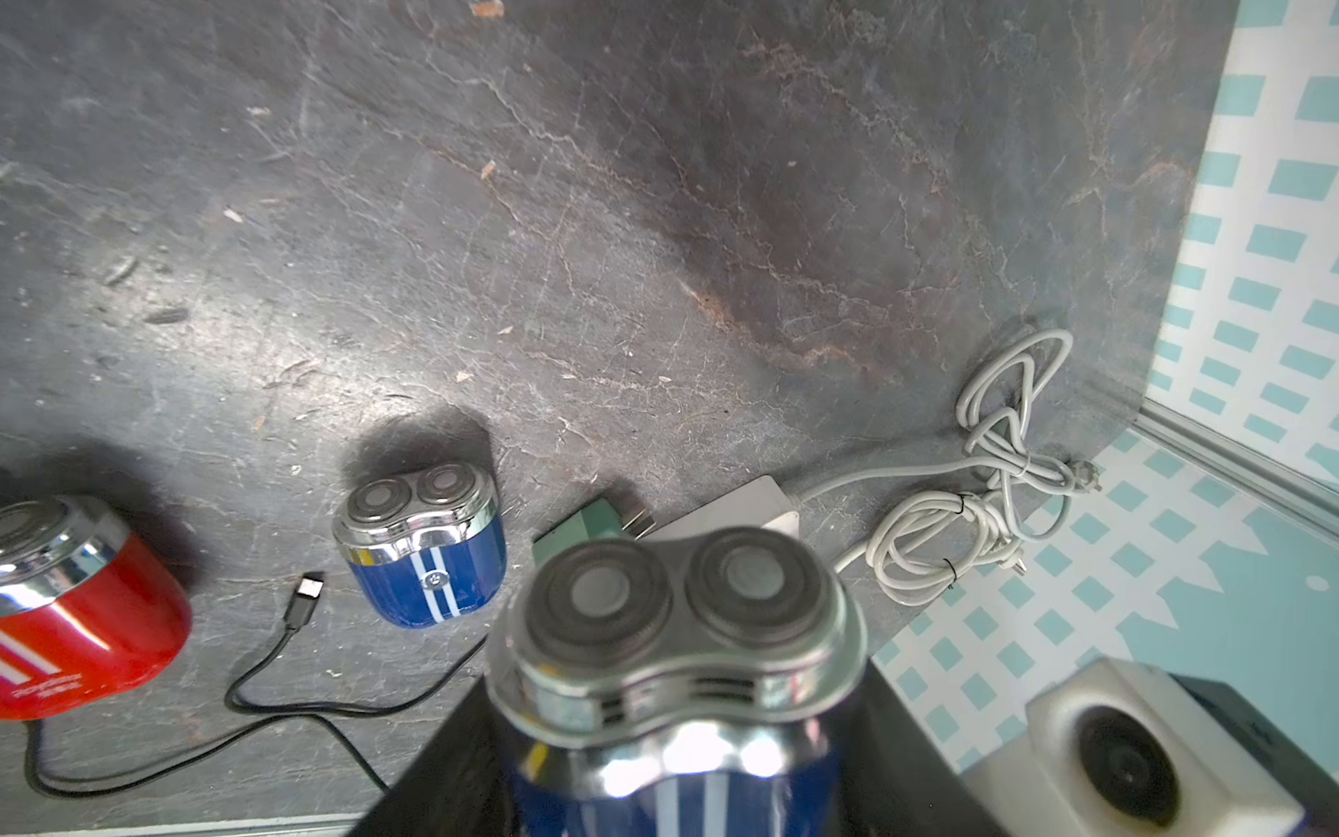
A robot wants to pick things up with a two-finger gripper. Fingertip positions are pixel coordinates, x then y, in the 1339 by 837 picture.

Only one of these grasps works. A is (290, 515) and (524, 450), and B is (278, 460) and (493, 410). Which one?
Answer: A

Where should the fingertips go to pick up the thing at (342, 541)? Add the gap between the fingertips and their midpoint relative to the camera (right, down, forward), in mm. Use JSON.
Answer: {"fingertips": [[326, 557], [524, 503]], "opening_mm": 78, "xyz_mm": [-105, 49, 202]}

